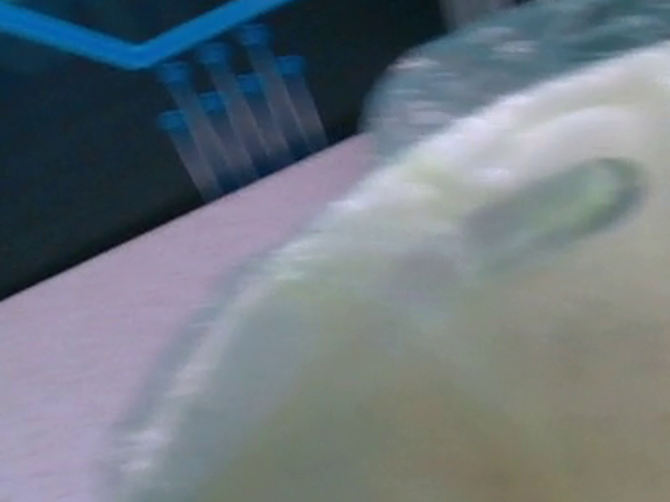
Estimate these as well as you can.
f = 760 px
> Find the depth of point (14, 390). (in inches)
24.0 inches
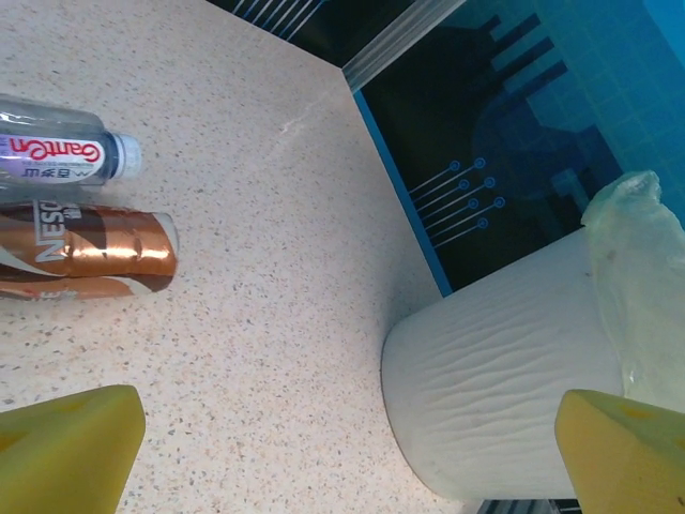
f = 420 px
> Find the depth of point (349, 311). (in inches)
18.6 inches
